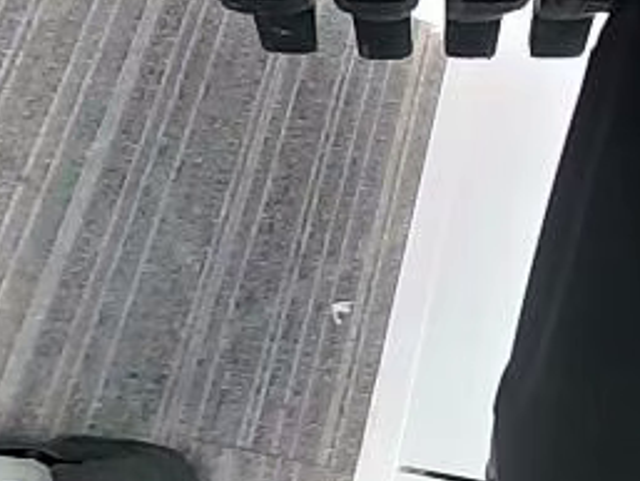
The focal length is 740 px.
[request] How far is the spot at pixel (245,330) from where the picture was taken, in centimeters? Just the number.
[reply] 65.0
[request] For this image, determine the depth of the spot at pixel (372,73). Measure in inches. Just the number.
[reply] 28.3
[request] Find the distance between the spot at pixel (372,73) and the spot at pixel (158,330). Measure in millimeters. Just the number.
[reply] 306
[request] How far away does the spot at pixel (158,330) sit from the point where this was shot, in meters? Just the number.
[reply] 0.634
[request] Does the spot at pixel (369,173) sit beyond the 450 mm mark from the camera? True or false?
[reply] True.
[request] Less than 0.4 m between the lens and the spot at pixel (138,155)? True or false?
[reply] False.
